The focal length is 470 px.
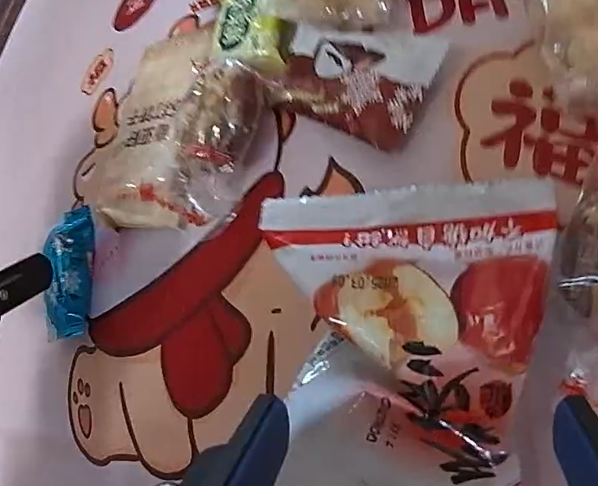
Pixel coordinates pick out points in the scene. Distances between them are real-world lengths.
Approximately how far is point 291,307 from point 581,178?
124 millimetres

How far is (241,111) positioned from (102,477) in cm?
20.8

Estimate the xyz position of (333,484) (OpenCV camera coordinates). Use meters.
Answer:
(0.008, 0.073, 0.129)

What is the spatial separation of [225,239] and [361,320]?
0.10 m

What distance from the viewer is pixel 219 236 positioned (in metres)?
0.22

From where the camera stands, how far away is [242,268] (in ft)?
0.68

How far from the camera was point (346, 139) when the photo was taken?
0.20m

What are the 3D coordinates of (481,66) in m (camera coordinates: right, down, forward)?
(0.073, -0.076, 0.177)

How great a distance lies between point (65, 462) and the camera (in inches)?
9.71

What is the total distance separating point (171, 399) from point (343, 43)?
17.9 cm

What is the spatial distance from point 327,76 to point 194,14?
0.15 m

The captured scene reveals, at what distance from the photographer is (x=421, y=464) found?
120mm

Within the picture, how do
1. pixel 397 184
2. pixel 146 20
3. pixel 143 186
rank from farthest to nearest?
1. pixel 146 20
2. pixel 143 186
3. pixel 397 184

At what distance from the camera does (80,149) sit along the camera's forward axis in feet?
0.99

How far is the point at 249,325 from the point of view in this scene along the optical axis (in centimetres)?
19.8

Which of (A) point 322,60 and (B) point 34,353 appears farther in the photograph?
(B) point 34,353

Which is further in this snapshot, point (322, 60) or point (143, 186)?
point (143, 186)

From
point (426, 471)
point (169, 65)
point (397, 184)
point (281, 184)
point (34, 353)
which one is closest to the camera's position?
point (426, 471)

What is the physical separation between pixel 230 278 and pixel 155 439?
0.09 m

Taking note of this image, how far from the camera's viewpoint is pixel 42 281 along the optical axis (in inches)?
8.21

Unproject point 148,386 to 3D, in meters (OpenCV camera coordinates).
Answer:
(-0.079, 0.069, 0.220)

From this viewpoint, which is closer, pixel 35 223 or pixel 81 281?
pixel 81 281

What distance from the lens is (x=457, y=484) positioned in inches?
4.68
